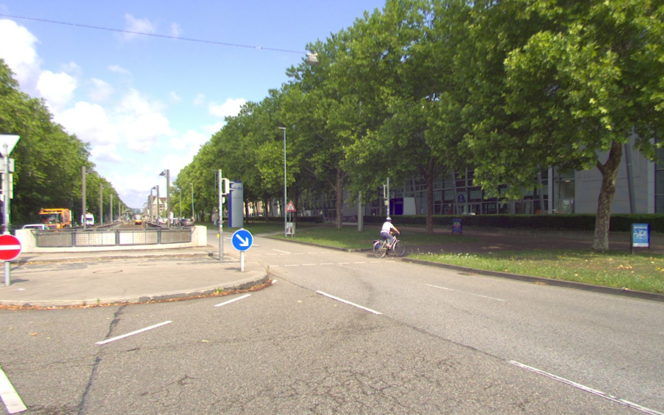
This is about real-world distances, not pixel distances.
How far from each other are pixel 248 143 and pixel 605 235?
1773 inches

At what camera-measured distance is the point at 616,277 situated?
13.7 m

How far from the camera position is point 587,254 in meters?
22.1

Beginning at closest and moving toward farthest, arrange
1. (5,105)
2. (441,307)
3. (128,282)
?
(441,307)
(128,282)
(5,105)

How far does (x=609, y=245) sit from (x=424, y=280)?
57.3ft

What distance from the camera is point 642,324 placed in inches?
321

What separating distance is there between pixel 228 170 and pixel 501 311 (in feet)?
193

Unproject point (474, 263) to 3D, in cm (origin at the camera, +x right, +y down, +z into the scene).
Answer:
(569, 217, 1757)

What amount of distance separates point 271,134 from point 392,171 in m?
24.2

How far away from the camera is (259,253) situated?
2394 cm

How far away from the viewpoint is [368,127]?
28.0 meters

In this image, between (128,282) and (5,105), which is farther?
(5,105)

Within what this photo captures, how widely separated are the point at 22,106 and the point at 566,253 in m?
35.1

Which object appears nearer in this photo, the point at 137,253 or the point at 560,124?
the point at 560,124

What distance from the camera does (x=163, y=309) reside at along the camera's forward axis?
846 centimetres

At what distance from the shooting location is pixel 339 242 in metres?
31.4

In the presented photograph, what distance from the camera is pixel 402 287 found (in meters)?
12.8

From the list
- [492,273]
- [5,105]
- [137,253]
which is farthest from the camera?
[5,105]

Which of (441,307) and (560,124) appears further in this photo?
(560,124)

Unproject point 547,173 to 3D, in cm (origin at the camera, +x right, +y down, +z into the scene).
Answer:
(729, -111, 1491)

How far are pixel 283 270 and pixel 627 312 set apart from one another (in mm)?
10651

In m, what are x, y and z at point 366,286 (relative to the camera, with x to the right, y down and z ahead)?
(1.01, 2.23, 12.88)

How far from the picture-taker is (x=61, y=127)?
6951 cm
